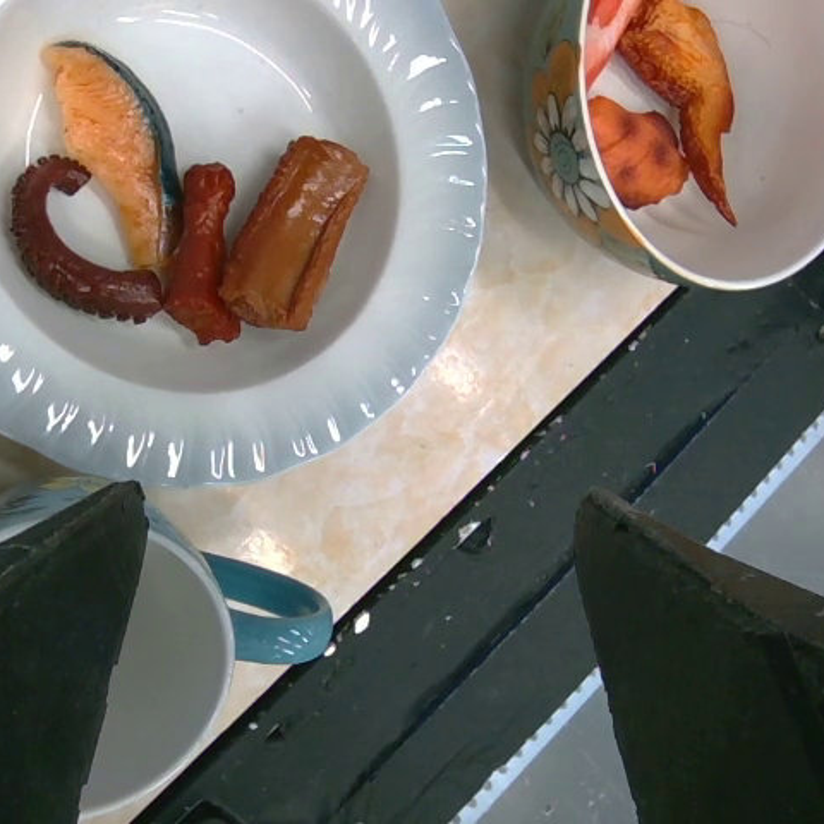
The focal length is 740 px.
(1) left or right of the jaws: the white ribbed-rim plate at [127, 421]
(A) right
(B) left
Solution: (B) left
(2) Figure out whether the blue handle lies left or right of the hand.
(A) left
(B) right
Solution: (A) left
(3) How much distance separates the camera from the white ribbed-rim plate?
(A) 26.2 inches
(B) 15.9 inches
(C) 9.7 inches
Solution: (C) 9.7 inches
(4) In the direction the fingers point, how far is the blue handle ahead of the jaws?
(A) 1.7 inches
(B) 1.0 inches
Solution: (B) 1.0 inches
